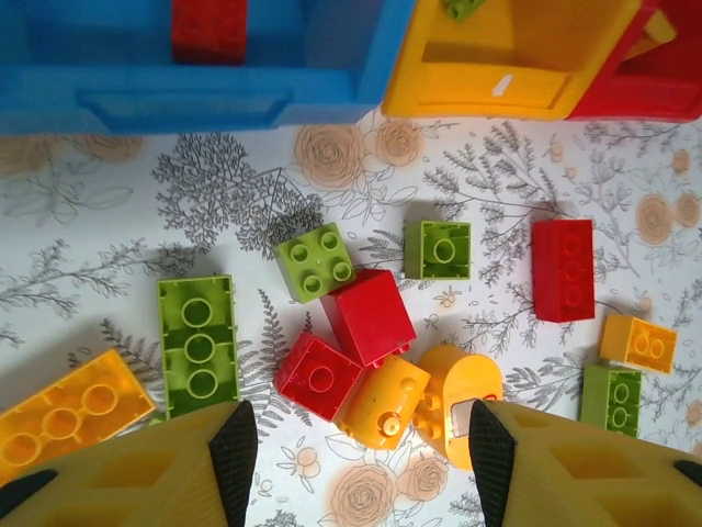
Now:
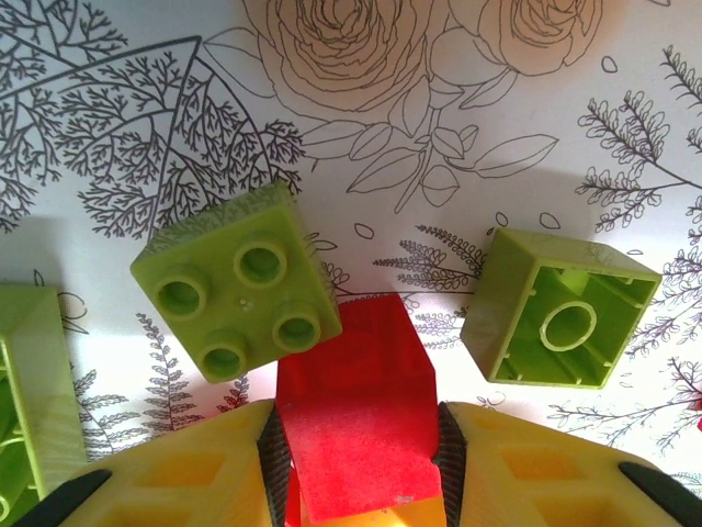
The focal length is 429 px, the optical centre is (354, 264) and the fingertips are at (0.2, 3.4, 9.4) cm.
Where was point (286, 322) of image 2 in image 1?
[338, 266]
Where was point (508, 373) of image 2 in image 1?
[427, 274]
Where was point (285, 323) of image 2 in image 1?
[338, 266]
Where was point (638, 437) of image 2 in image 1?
[514, 334]
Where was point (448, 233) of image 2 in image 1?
[386, 232]
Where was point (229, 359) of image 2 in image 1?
[316, 283]
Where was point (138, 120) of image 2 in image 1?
[259, 200]
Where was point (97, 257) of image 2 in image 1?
[240, 262]
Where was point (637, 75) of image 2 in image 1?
[437, 161]
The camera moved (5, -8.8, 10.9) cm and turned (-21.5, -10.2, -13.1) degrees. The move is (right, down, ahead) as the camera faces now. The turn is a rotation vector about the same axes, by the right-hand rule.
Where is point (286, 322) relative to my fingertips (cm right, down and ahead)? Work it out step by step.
In image 1: (338, 266)
Lens distortion: small
Corrected for the turn = (338, 266) rotated by (21.5, 10.2, 13.1) degrees = (436, 103)
Disparity in y = 103 − 322 = -219 px
Pixels from centre = 103 − 264 = -161 px
Depth = (focal length × move down − pixels from centre × move ahead) ÷ disparity = (429 × (-8.8) − (-161) × 10.9) ÷ (-219) = (-3775.2 − (-1754.9)) ÷ (-219) = -2020.3 ÷ (-219) = 9.2 cm
Right of the camera = (x − centre x) × depth ÷ focal length = (286 − 354) × 9.2 ÷ 429 = -1.5 cm
Down from the camera = (y − centre y) × depth ÷ focal length = (322 − 264) × 9.2 ÷ 429 = 1.2 cm
Offset = (right, down, depth) − fingertips = (-1.5, 1.2, 9.2) − (0.2, 3.4, 9.4) = (-1.7, -2.2, -0.2) cm
Between the fingers? no
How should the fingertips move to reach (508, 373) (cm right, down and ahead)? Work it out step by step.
In image 1: (427, 274)
Lens distortion: small
Corrected for the turn = (427, 274) rotated by (21.5, 10.2, 13.1) degrees = (531, 132)
Disparity in y = 132 − 373 = -241 px
Pixels from centre = 132 − 264 = -132 px
Depth = (focal length × move down − pixels from centre × move ahead) ÷ disparity = (429 × (-8.8) − (-132) × 10.9) ÷ (-241) = (-3775.2 − (-1438.8)) ÷ (-241) = -2336.4 ÷ (-241) = 9.7 cm
Right of the camera = (x − centre x) × depth ÷ focal length = (508 − 354) × 9.7 ÷ 429 = 3.5 cm
Down from the camera = (y − centre y) × depth ÷ focal length = (373 − 264) × 9.7 ÷ 429 = 2.5 cm
Offset = (right, down, depth) − fingertips = (3.5, 2.5, 9.7) − (0.2, 3.4, 9.4) = (3.3, -0.9, 0.3) cm
Between the fingers? maybe
